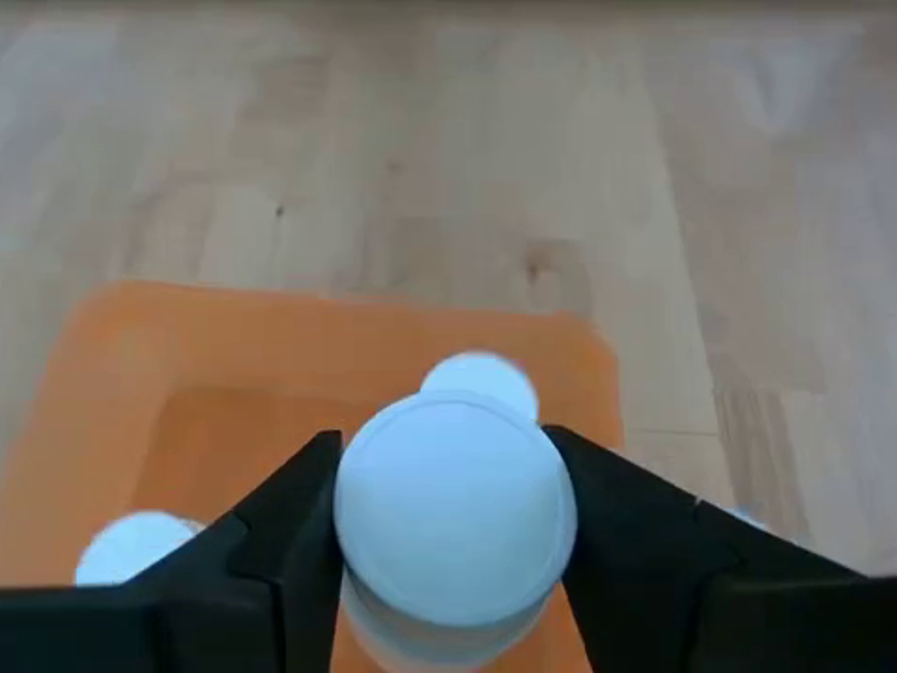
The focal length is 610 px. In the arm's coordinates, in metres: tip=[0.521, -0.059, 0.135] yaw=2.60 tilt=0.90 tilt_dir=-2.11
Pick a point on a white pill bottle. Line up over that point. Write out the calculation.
White pill bottle: pixel (455, 509)
Going straight down, the gripper lands at: (436, 448)
Offset right in the image ≈ 0.000 m
Offset up in the image ≈ -0.016 m
Image right, in the arm's axes = (cos(yaw), sin(yaw)) = (cos(2.60), sin(2.60)) = (-0.857, 0.516)
Image up, in the arm's axes = (-sin(yaw), cos(yaw)) = (-0.516, -0.857)
Move = offset right × image right + offset up × image up = 0.000 × (-0.857, 0.516) + (-0.016) × (-0.516, -0.857) = (0.008, 0.014) m
Target = tip + move = (0.521, -0.059) + (0.008, 0.014) = (0.529, -0.045) m
Length of the move = √(0.008² + 0.014²) = 0.016 m
Lined up before moving (within 0.02 m)? 0.016 < 0.02, so yes
